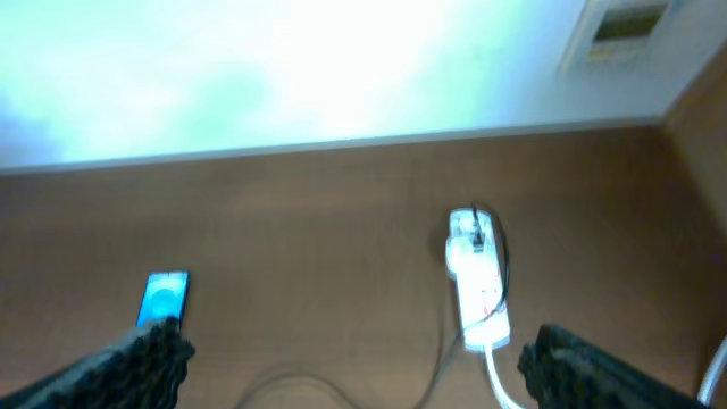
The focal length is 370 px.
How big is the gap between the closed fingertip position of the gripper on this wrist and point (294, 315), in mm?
521

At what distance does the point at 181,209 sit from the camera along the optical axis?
71.2cm

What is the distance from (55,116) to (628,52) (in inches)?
39.01

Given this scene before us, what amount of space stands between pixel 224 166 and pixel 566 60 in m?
0.65

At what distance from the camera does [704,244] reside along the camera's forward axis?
583mm

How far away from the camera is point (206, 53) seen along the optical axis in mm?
569

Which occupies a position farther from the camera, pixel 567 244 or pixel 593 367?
pixel 567 244

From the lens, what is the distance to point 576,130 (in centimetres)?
72.1

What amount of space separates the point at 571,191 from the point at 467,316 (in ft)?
1.02

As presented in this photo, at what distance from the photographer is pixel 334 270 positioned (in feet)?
2.02

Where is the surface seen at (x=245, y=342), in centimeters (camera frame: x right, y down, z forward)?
(-17.7, 21.6, 57.0)

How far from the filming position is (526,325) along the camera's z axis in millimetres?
545

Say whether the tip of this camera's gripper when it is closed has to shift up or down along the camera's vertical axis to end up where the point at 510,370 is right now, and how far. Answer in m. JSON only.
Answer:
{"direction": "down", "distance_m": 0.202}

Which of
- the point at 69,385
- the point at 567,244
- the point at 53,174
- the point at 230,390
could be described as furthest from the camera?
the point at 53,174

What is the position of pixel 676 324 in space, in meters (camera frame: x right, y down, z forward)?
(0.457, 0.175, 0.528)

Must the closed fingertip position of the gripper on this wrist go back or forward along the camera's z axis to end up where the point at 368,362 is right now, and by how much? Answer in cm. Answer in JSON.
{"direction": "forward", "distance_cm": 44.4}

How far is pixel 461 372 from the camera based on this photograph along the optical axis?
1.711 feet

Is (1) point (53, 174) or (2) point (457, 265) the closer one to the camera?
(2) point (457, 265)

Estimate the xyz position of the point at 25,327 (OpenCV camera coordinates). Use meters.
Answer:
(-0.564, 0.210, 0.616)

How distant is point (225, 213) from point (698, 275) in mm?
790

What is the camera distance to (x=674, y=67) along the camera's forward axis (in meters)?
0.60

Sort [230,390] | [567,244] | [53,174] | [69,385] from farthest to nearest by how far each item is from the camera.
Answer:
1. [53,174]
2. [567,244]
3. [230,390]
4. [69,385]

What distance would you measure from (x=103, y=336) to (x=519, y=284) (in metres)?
0.68

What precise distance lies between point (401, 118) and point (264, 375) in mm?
497

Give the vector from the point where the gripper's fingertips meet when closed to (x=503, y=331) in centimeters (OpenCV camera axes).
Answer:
(20.5, 14.8, 42.8)

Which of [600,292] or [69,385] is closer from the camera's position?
[69,385]

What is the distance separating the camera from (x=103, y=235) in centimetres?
69.8
